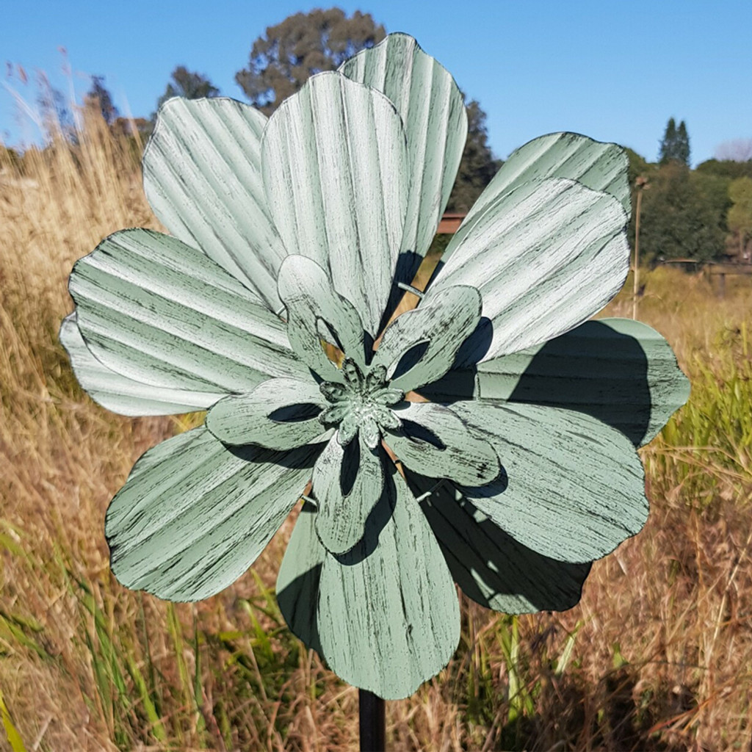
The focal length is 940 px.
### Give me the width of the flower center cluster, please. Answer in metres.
0.079

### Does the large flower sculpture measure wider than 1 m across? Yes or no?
no

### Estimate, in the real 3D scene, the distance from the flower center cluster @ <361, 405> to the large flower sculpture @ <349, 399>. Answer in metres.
0.011

